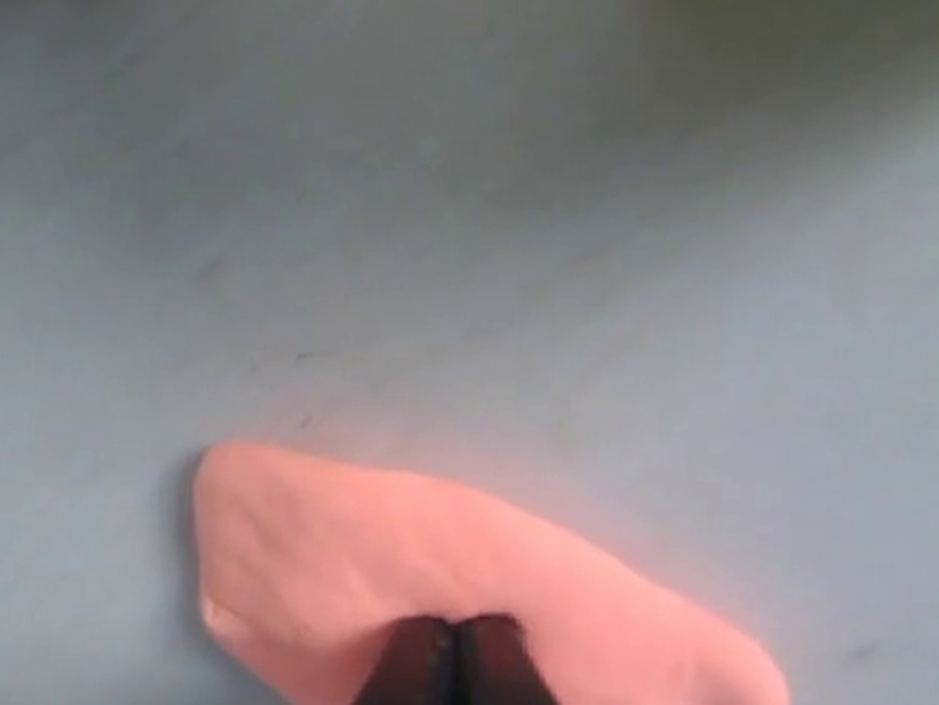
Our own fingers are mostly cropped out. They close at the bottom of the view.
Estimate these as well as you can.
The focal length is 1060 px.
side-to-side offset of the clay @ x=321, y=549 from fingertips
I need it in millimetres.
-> Left 15 mm
